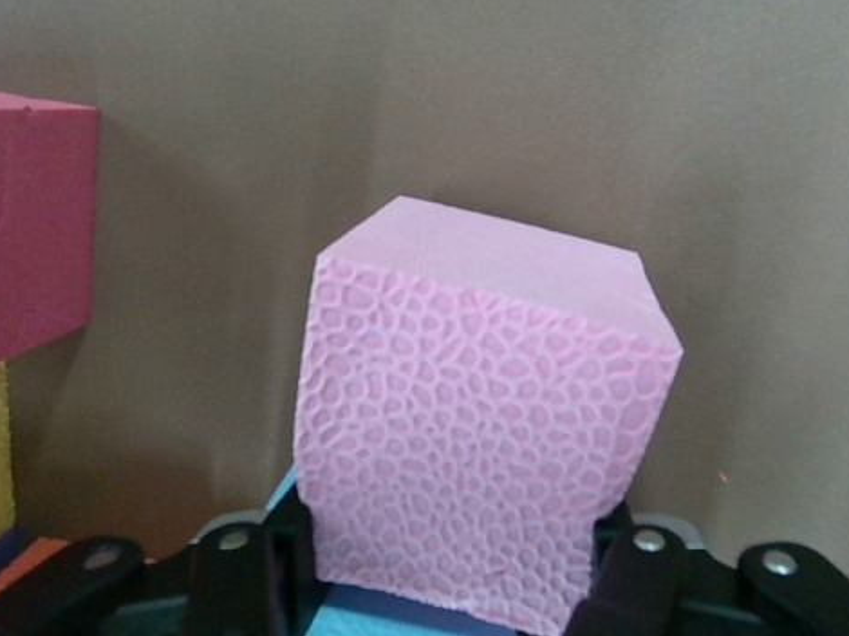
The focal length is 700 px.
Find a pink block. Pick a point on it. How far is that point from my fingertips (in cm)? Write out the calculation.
Where the fingertips would meet: at (462, 503), depth ≈ 16.4 cm
Pink block: at (490, 358), depth ≈ 11.6 cm
Forward = object depth - fingertip depth = 11.6 - 16.4 = -4.8 cm
Right of the fingertips ≈ 0.8 cm
Down from the fingertips ≈ -4.2 cm
Straight-line distance = √(forward² + right² + down²) = √((-4.8)² + 0.8² + (-4.2)²) = 6.4 cm
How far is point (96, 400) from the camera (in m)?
0.20
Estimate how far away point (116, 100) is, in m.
0.18
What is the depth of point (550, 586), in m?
0.13
